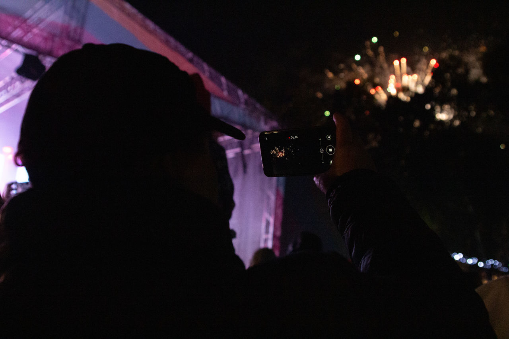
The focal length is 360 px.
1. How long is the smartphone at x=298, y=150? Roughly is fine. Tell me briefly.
The maximum extent of the smartphone at x=298, y=150 is roughly 14 centimeters.
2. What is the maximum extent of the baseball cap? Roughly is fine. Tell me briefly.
The estimate for the length of the baseball cap is 26 centimeters.
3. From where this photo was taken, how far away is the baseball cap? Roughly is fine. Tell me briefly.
The camera sees the baseball cap at a depth of 42 centimeters.
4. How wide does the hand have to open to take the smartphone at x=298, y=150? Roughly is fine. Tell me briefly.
The real width of the smartphone at x=298, y=150 is roughly 8 centimeters.
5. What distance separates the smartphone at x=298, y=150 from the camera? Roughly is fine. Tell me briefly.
Measured from the camera, the smartphone at x=298, y=150 is 67 centimeters away.
